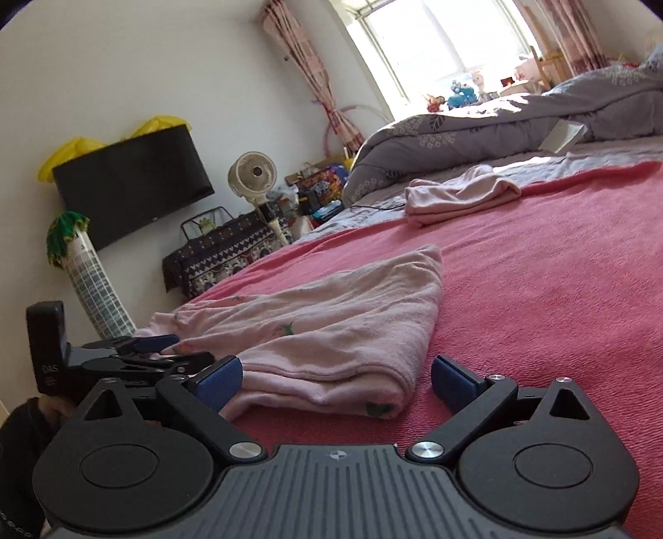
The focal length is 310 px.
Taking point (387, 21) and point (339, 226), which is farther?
point (387, 21)

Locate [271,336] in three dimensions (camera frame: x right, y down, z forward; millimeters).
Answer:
(-56, 44, 256)

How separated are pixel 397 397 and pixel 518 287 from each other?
13.0 centimetres

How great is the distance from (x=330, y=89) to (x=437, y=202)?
256.1 cm

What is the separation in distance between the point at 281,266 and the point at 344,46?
8.722 ft

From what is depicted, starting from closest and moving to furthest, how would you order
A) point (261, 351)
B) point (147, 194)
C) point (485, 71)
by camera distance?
point (261, 351), point (147, 194), point (485, 71)

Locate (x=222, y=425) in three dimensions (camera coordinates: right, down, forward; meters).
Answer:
(-0.028, 0.034, 0.067)

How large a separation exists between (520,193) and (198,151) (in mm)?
1948

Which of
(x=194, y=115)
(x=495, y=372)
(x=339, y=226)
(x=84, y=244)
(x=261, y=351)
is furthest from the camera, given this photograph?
(x=194, y=115)

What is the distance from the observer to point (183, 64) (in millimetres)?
1625

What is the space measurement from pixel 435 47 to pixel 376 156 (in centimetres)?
242.9

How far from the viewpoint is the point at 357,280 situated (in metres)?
0.277

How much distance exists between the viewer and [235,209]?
6.441ft

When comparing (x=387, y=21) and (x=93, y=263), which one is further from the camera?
(x=387, y=21)

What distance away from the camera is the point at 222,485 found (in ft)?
0.142

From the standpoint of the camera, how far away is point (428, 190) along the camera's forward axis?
0.507 meters

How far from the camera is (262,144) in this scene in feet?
7.289

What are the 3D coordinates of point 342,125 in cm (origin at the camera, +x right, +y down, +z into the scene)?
(3.9, -142.2, 251.2)

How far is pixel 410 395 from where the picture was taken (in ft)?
0.485

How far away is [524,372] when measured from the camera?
12.8cm

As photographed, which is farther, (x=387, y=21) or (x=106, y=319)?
(x=387, y=21)

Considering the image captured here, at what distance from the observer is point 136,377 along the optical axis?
207 mm

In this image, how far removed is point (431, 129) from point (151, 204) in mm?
1431
